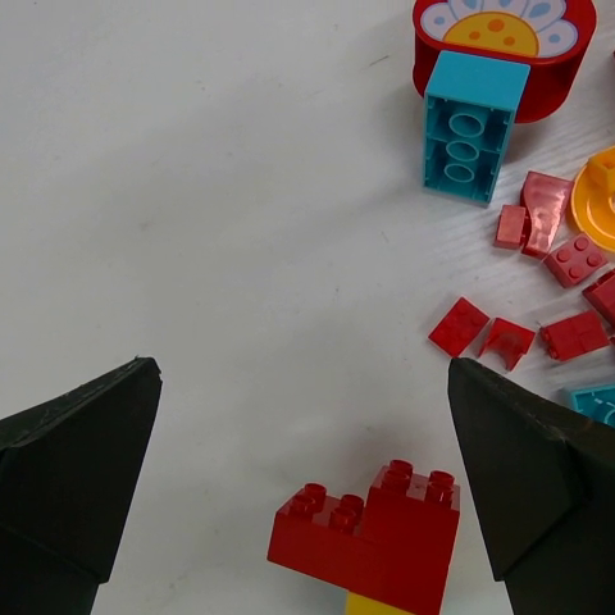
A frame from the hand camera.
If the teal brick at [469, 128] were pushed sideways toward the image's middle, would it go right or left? Left
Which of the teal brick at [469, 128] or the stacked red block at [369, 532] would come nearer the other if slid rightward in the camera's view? The stacked red block
